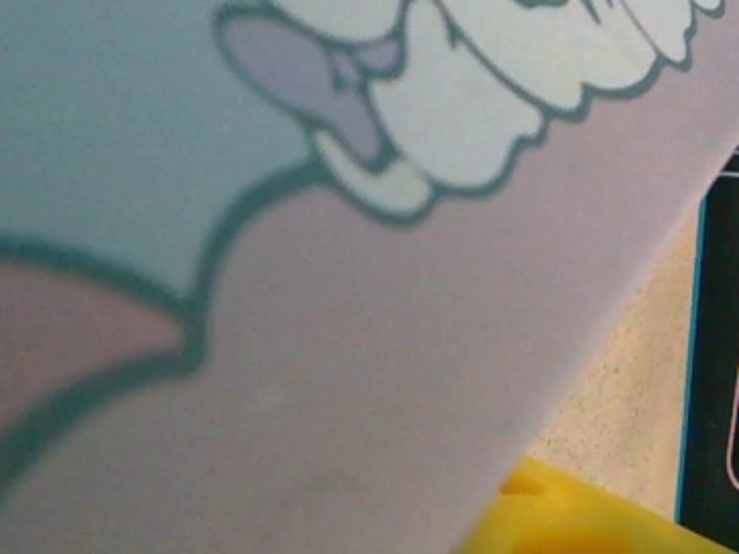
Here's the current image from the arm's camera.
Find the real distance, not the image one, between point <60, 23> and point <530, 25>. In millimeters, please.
37 mm.
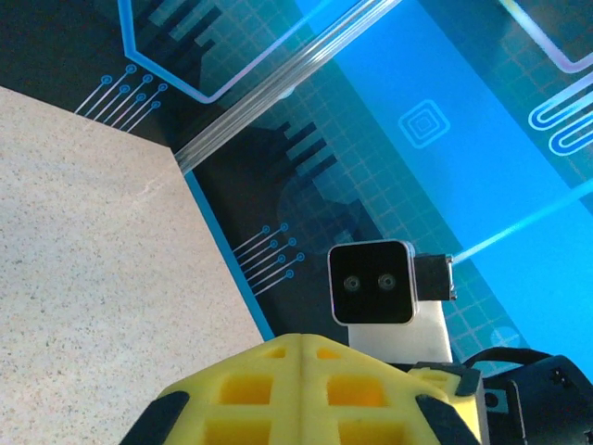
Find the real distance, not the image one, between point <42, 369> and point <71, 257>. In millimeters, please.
145 mm.
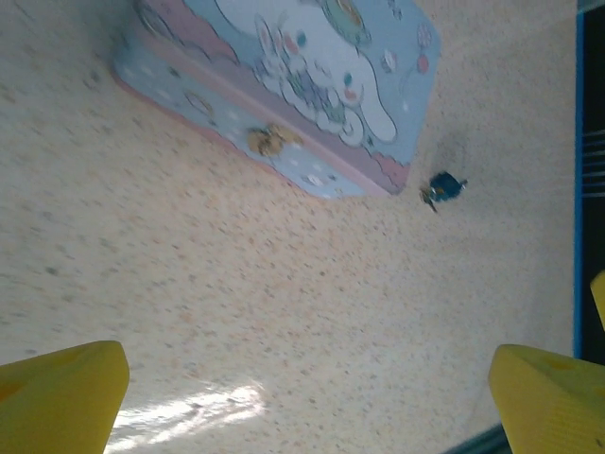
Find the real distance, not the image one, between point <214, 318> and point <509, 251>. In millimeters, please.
403 mm.
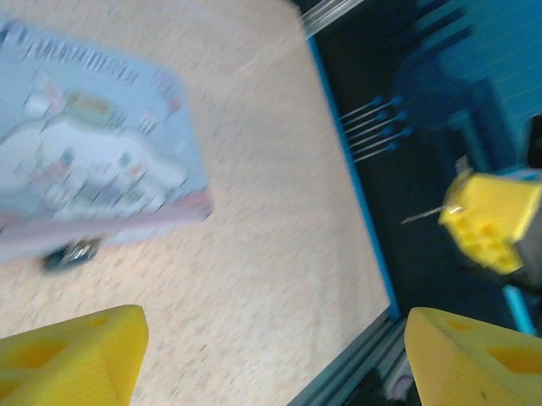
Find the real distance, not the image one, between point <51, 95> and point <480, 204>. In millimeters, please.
251 mm.
